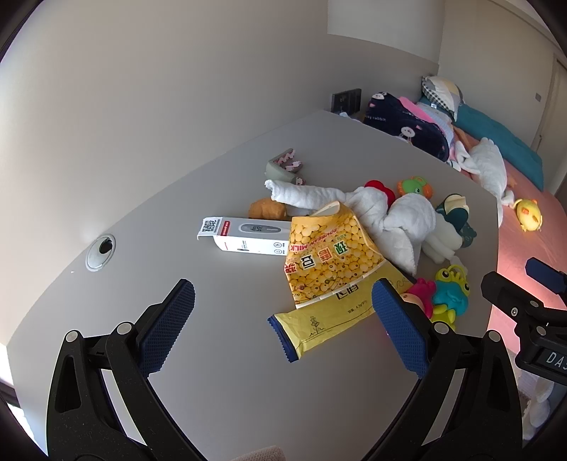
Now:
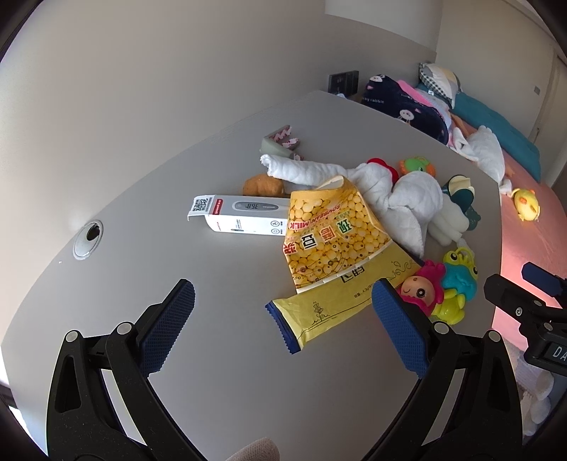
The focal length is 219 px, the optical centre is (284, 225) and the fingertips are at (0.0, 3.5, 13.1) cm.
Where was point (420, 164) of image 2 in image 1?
[417, 185]
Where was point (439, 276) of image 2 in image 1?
[430, 293]
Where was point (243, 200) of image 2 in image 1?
[248, 223]
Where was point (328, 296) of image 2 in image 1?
[324, 312]
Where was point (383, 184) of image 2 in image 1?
[379, 208]
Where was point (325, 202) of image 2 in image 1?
[322, 227]
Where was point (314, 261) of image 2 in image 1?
[312, 280]
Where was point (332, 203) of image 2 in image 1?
[329, 227]
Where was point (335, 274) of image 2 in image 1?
[331, 292]
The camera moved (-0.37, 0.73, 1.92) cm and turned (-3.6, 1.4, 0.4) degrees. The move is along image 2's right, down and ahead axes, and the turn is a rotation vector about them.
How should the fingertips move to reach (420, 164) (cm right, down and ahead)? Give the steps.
Same point in image 1: (417, 185)
Lens distortion: too large to triangulate
Depth ≈ 25.1 cm
Right of the camera ≈ 18.7 cm
Down from the camera ≈ -8.4 cm
From the fingertips = (right, down, depth) − fingertips = (18.7, -8.4, 25.1) − (0.0, 3.5, 13.1) = (18.7, -11.9, 12.0) cm
Between the fingers? no
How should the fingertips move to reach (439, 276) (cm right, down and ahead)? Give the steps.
Same point in image 1: (430, 293)
Lens distortion: too large to triangulate
Depth ≈ 15.5 cm
Right of the camera ≈ 13.8 cm
Down from the camera ≈ 4.5 cm
From the fingertips = (right, down, depth) − fingertips = (13.8, 4.5, 15.5) − (0.0, 3.5, 13.1) = (13.8, 1.0, 2.4) cm
Between the fingers? no
